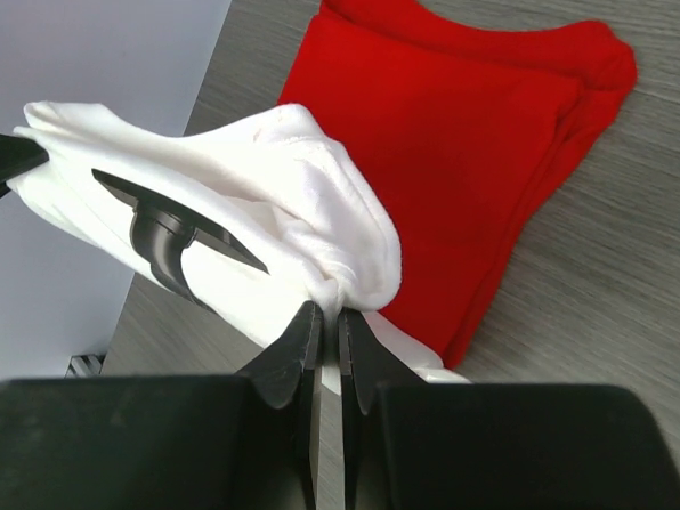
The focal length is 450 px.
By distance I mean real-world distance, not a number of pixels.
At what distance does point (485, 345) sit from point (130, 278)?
0.47 metres

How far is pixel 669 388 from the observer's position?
234 mm

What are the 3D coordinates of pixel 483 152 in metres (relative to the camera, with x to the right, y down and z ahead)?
(0.088, -0.063, 0.273)

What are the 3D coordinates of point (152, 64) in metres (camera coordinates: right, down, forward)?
(-0.192, -0.195, 0.456)

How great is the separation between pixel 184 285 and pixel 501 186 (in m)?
0.19

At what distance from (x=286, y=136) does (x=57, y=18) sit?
1.138ft

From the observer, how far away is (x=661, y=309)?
23.8 centimetres

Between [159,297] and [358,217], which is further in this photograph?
[159,297]

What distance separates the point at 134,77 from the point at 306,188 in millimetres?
384

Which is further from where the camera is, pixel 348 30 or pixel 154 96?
pixel 154 96

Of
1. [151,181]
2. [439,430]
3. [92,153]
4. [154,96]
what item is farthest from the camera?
[154,96]

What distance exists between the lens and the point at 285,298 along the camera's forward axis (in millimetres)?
154

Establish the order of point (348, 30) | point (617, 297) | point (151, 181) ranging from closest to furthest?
1. point (151, 181)
2. point (617, 297)
3. point (348, 30)

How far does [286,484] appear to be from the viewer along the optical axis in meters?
0.07

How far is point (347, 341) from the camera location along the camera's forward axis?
11.4 centimetres

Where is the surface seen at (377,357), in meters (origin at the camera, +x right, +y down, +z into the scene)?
(0.008, 0.022, 0.095)

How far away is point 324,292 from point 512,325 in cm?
18.6

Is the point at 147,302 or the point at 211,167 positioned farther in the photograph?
the point at 147,302

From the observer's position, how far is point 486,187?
270 mm

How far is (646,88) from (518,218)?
97 millimetres

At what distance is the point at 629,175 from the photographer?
0.25 m

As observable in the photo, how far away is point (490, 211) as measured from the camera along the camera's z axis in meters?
0.27

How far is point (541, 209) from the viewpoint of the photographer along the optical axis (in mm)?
275
